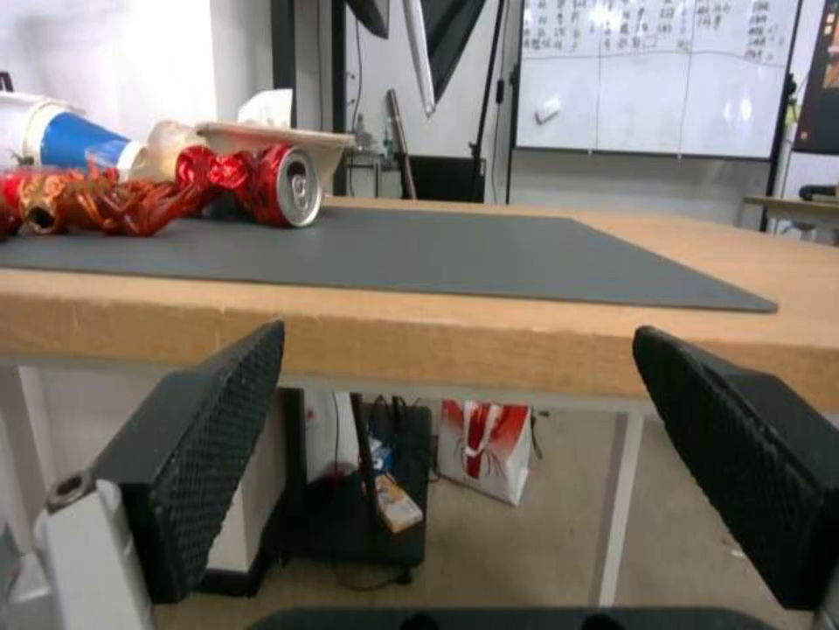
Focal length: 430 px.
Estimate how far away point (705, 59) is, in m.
2.325
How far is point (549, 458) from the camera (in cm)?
161.5
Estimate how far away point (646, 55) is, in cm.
234.4
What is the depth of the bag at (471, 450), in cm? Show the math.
Real size ~ 31.0 cm
Endpoints: (437, 447), (529, 456)
Size in pixels = sqrt((529 - 437)**2 + (456 - 447)**2) = 92 px
Distance = focal length * real size / size in pixels = 430 * 31.0 / 92 = 144.9 cm
